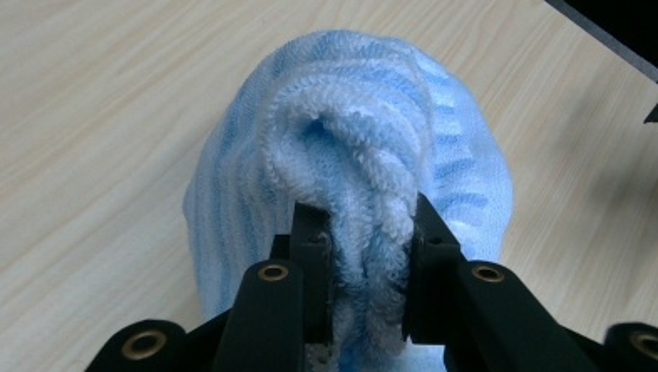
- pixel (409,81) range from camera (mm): 97
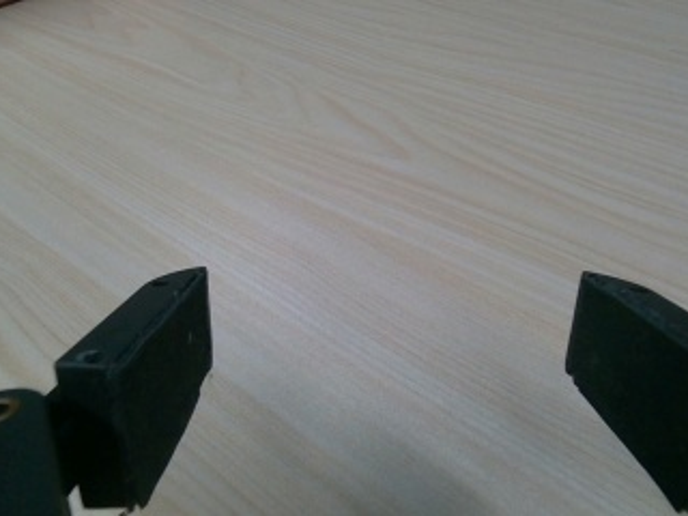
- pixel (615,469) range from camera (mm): 132
